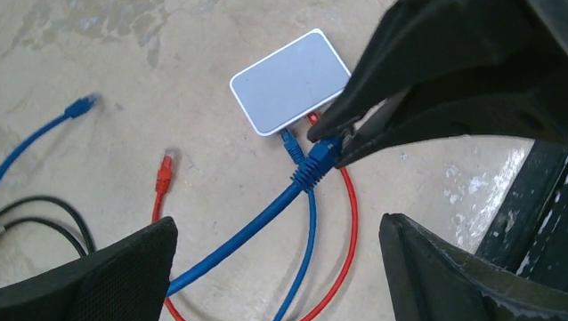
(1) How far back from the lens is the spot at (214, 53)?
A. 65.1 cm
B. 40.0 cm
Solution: B
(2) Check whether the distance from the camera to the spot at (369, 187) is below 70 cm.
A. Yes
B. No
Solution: A
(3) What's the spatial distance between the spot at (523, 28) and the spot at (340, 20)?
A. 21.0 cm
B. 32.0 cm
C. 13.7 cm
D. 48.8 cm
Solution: B
